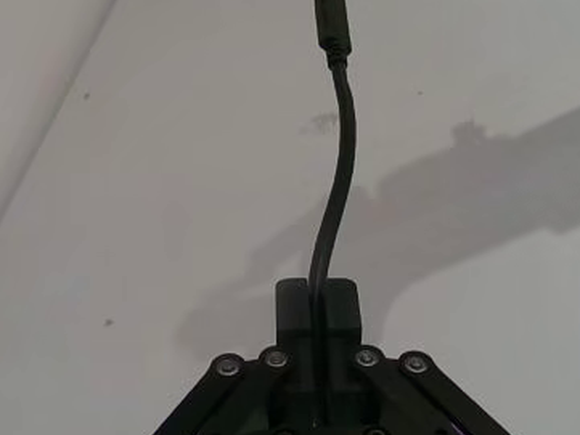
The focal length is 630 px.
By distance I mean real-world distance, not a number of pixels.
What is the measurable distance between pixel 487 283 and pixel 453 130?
0.12 meters

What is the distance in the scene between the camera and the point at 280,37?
0.56 metres

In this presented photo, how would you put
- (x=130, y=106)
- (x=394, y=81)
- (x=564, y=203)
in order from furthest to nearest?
1. (x=130, y=106)
2. (x=394, y=81)
3. (x=564, y=203)

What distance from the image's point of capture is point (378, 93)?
447 millimetres

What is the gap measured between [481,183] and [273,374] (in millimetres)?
242

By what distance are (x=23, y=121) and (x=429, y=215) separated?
0.47m

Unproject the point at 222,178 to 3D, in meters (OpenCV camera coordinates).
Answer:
(-0.049, -0.028, 0.463)

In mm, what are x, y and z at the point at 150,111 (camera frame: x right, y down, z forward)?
(-125, -94, 571)

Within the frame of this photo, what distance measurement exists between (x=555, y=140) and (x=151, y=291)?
265 mm

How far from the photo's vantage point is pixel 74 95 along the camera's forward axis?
659 mm

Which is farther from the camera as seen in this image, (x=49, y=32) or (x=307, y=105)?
(x=49, y=32)

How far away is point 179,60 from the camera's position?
1.989 ft

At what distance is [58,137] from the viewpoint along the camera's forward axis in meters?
0.61

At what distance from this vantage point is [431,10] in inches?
19.13

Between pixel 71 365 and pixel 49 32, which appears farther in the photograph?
pixel 49 32

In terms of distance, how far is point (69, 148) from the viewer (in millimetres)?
591

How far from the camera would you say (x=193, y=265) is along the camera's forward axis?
41.6 cm
